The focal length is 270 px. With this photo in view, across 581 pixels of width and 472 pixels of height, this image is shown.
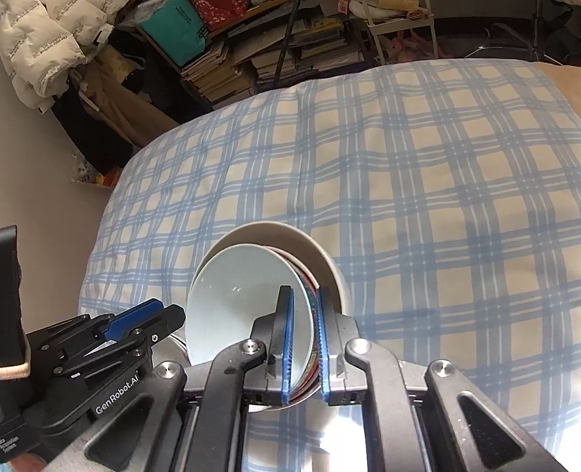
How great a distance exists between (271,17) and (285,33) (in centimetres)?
8.0

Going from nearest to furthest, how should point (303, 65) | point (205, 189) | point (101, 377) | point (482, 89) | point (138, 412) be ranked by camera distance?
point (138, 412) < point (101, 377) < point (482, 89) < point (205, 189) < point (303, 65)

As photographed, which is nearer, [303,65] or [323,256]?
[323,256]

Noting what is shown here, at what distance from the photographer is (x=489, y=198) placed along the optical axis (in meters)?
0.175

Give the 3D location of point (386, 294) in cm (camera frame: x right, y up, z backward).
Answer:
(7.2, -4.5, -19.2)

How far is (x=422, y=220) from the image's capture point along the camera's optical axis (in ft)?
0.660

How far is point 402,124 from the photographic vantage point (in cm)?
24.5

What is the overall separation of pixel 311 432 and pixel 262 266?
145 millimetres

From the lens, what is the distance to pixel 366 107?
27.2 cm

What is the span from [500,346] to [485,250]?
2.99 inches

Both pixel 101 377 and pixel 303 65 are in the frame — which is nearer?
pixel 101 377

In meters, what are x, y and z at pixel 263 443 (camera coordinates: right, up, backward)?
(-0.027, -0.187, -0.189)

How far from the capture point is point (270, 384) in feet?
0.224

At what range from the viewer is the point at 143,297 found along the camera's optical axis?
0.310 m

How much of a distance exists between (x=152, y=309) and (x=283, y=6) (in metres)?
0.938

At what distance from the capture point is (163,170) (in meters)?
0.421

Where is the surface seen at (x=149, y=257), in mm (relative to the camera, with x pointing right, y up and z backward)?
(-194, -30, -333)

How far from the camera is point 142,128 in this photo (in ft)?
3.118

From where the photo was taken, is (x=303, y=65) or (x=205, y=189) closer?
(x=205, y=189)

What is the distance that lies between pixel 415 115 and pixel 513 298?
8.01 inches

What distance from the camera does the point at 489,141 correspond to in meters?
0.190

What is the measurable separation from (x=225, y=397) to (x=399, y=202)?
0.674 ft

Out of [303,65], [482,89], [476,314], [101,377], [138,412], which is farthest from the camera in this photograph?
[303,65]
